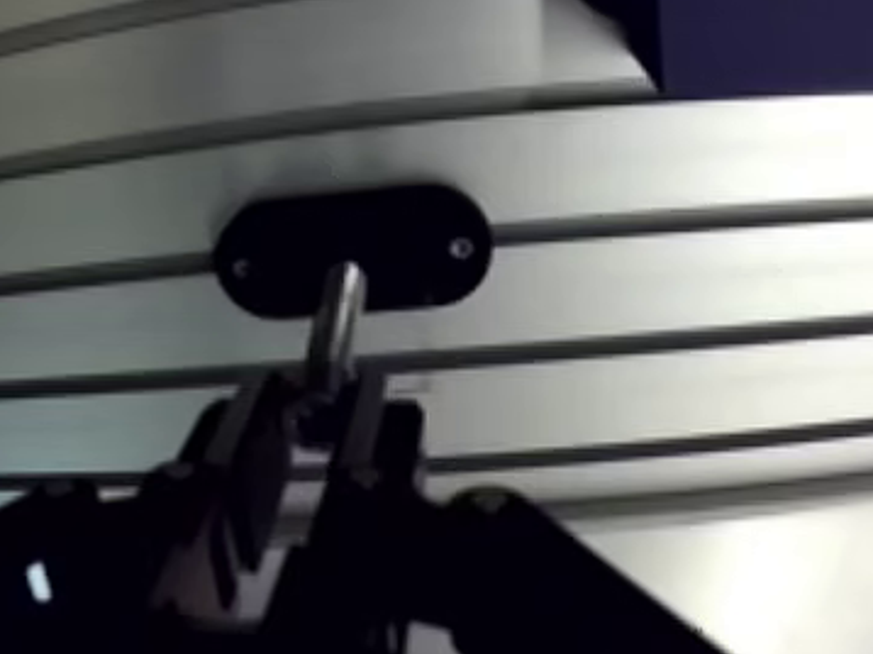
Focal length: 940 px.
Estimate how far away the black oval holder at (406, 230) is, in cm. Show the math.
Real size ≈ 10.6 cm
Edges: (212, 265), (492, 239)
Size in the image = sqrt((492 - 212)^2 + (265 - 239)^2) = 281 px
Depth = focal length * real size / size in the image = 940 * 10.6 / 281 = 35.5 cm
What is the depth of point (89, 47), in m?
0.317
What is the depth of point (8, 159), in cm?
34.2
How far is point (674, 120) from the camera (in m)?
0.327
